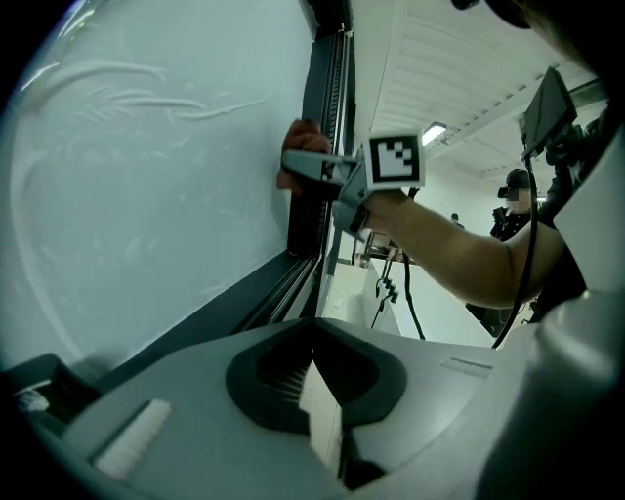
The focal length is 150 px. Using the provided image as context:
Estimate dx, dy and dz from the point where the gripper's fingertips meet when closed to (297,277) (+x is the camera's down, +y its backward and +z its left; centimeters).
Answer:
(-0.1, -14.5, 3.6)

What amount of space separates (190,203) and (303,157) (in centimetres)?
14.5

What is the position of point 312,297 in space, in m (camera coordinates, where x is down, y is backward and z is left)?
(0.156, -0.451, 0.001)

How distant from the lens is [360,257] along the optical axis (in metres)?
3.408

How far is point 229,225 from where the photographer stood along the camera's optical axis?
0.548ft

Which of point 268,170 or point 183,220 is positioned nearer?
point 183,220

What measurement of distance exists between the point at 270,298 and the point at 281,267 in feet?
0.320

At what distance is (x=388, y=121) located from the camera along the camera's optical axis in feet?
7.328

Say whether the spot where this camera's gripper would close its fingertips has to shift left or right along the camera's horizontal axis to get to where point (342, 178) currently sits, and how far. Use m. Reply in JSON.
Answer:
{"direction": "right", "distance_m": 0.028}

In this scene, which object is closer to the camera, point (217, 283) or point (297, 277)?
point (217, 283)

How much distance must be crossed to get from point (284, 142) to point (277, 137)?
62mm

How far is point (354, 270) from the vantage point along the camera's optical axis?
2923 millimetres

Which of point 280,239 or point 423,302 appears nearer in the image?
point 280,239

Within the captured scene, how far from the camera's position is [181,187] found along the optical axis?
0.318 feet

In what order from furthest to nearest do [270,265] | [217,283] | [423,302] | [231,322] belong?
[423,302]
[270,265]
[217,283]
[231,322]

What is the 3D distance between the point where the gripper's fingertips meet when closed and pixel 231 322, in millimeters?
94

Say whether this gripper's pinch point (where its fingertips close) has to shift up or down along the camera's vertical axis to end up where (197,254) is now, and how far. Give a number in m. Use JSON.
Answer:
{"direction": "up", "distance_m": 0.047}

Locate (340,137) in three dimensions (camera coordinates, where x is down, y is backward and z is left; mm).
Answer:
(-296, -335, -72)

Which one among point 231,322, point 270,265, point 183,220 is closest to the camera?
point 183,220

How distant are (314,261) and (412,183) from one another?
268 mm

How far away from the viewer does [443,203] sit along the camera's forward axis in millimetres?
2936

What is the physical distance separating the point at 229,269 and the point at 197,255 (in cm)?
5.5

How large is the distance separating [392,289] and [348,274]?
1716mm

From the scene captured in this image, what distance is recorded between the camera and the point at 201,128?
0.095 m

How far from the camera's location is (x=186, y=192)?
10.3 centimetres

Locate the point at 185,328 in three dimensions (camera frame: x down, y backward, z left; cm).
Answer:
(7.6, -10.3, 12.1)

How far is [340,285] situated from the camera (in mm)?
2297
